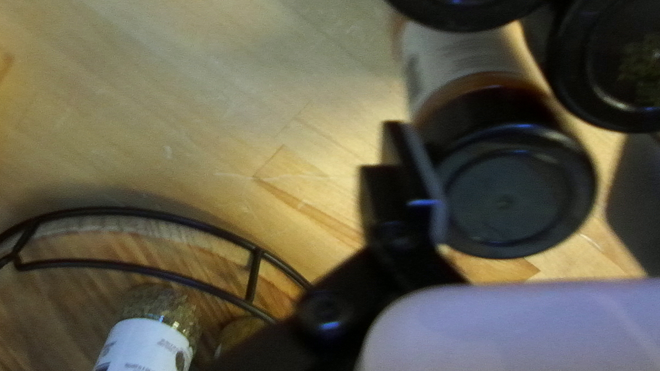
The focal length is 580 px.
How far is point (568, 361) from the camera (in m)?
0.071
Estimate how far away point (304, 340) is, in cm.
9.8
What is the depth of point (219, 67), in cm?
25.9
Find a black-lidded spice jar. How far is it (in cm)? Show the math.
Location: (515, 173)
Opposite edges: (427, 149), (556, 117)
Apparent size = sqrt((556 - 427)^2 + (149 - 117)^2) = 133 px
Physical size ≈ 3.1 cm
Depth = focal length * physical size / apparent size = 580 * 3.1 / 133 = 13.5 cm
